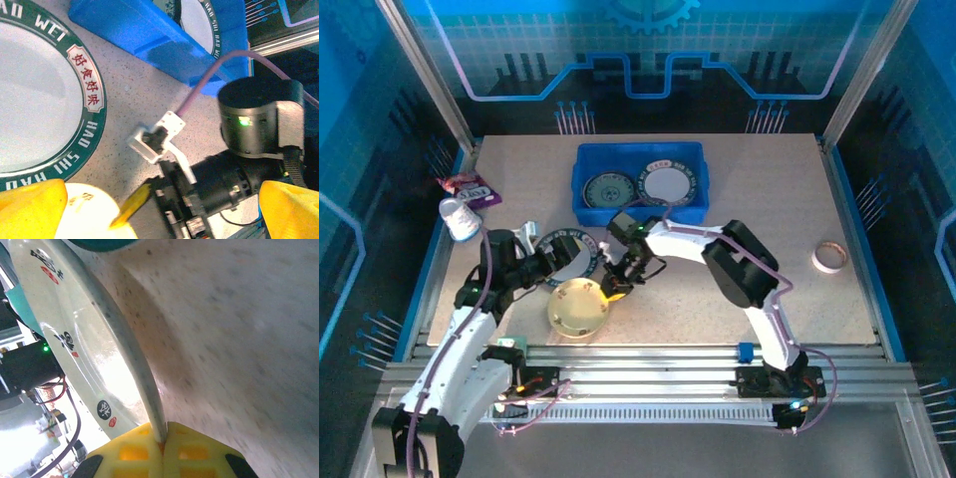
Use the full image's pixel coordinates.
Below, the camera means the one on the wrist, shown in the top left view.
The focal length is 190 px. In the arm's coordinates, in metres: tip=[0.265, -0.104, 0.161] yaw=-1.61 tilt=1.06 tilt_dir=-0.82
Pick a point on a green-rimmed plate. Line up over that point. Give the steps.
Green-rimmed plate: at (35, 99)
Spot straight below the gripper: (48, 173)
Offset right in the picture ≈ -0.017 m
Offset up in the picture ≈ 0.069 m
Picture right, in the arm's axes = (cos(yaw), sin(yaw)) = (cos(-1.61), sin(-1.61)) = (-0.039, -0.999)
Picture up, in the arm's axes = (-sin(yaw), cos(yaw)) = (0.999, -0.039)
Move = offset right × picture right + offset up × picture up = -0.017 × (-0.039, -0.999) + 0.069 × (0.999, -0.039) = (0.070, 0.014) m
Target = tip + move = (0.265, -0.104) + (0.070, 0.014) = (0.335, -0.090) m
Length of the move = √(0.070² + 0.014²) = 0.071 m
Lined up before moving (within 0.02 m)? 0.071 ≥ 0.02, so no
